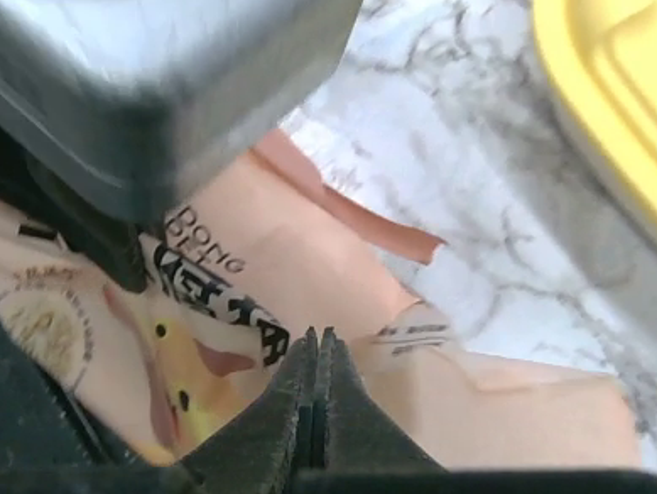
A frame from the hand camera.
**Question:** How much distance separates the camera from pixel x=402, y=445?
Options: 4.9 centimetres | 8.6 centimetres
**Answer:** 8.6 centimetres

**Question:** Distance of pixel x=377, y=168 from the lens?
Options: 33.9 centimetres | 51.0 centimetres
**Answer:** 33.9 centimetres

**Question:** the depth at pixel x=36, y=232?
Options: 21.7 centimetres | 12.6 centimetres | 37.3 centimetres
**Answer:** 21.7 centimetres

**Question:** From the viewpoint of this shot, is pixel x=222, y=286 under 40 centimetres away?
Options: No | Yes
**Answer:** Yes

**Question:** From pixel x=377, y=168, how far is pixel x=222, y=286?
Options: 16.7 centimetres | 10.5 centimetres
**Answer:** 16.7 centimetres

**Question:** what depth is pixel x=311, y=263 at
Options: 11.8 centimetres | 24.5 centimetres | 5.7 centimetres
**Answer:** 24.5 centimetres

